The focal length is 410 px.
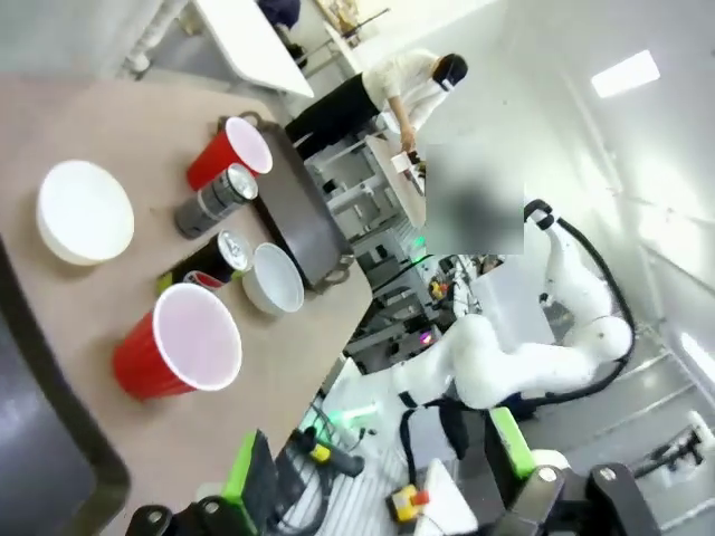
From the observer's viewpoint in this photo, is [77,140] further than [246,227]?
No

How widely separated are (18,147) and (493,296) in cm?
268.1

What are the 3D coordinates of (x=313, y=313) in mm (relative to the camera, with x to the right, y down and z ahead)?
(-68, 70, 774)

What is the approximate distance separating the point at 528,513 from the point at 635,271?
4.698 meters

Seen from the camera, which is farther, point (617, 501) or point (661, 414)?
point (661, 414)

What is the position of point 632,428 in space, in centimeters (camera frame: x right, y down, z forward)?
(258.2, 137.7, 286.3)

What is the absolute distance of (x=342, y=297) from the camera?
0.911 m

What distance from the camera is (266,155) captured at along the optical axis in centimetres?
61.3

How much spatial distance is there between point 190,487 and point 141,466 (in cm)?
6.6

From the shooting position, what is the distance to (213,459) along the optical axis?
0.430m

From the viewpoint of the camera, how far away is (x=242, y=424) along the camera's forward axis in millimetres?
498

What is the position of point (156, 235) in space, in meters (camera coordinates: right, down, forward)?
(-0.255, -0.056, 0.498)

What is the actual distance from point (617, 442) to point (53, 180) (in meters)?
3.997

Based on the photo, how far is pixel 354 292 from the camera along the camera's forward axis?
986 mm

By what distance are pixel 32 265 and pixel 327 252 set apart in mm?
599

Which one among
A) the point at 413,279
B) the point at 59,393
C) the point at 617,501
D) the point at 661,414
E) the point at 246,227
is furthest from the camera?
the point at 661,414

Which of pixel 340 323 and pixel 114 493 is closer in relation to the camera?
pixel 114 493

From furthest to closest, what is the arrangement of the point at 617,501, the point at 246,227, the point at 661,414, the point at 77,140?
the point at 661,414 > the point at 246,227 > the point at 77,140 > the point at 617,501

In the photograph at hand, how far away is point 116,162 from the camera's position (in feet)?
1.538

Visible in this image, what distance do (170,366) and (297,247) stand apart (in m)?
0.477

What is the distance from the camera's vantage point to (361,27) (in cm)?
315.4

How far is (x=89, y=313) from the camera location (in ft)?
1.188

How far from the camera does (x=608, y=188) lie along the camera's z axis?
343.8 centimetres
